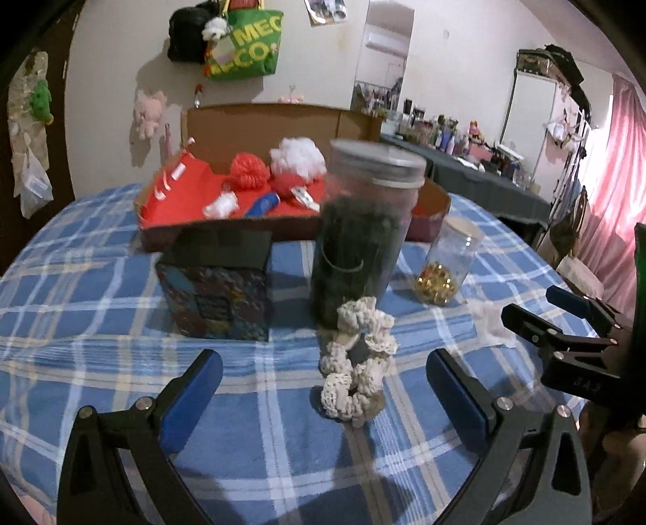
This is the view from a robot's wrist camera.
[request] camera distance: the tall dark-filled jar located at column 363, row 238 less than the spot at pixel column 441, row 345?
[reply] yes
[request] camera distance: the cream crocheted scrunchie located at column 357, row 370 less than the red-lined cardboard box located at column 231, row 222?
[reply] yes
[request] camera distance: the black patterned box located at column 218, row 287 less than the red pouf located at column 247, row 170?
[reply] yes
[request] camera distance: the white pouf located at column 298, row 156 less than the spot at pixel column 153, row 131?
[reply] yes
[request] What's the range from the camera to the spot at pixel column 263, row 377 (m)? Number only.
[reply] 0.146
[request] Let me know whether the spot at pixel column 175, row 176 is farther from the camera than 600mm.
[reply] no
